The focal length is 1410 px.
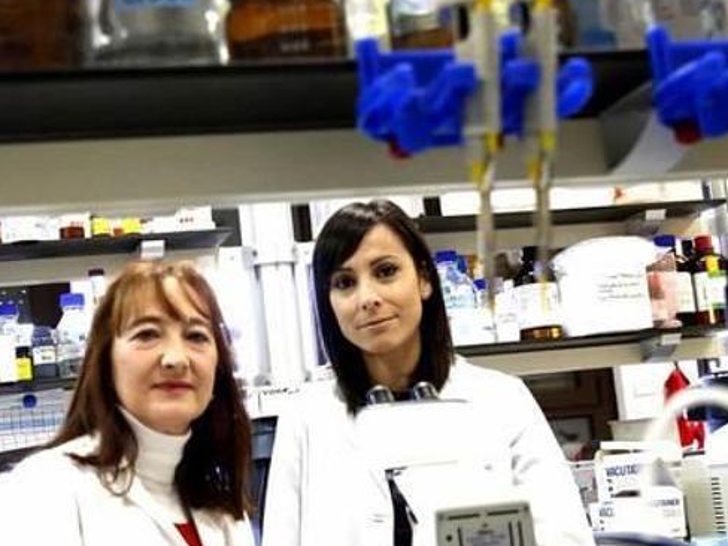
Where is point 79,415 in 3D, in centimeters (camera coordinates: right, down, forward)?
(-50, 25, 242)

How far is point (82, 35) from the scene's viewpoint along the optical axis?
115 cm

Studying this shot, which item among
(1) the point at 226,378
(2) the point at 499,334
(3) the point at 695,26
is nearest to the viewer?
(3) the point at 695,26

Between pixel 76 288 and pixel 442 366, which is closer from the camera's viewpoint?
pixel 442 366

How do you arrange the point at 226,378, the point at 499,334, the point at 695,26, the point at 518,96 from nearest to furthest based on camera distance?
the point at 518,96 < the point at 695,26 < the point at 226,378 < the point at 499,334

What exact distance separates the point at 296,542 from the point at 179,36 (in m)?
1.60

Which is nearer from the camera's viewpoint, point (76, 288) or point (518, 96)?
point (518, 96)

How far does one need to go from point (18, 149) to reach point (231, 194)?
0.19 meters

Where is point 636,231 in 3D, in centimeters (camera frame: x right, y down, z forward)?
(83, -12, 442)

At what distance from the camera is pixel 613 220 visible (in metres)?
4.44

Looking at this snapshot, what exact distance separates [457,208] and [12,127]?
331 centimetres

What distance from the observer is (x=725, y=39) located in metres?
1.25

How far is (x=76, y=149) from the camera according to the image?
1.21 m

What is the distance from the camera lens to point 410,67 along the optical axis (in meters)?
1.07

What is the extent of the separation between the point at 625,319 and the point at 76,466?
218cm

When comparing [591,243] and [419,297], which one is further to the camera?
[591,243]

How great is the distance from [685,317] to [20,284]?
195 cm

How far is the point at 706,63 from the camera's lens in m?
1.11

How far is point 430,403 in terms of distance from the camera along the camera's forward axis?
5.33 ft

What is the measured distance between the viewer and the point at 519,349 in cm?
417

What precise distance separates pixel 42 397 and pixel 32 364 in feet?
0.36

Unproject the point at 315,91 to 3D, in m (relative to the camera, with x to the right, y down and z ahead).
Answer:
(-0.04, -0.15, 1.19)

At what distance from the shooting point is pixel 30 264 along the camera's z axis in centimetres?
415
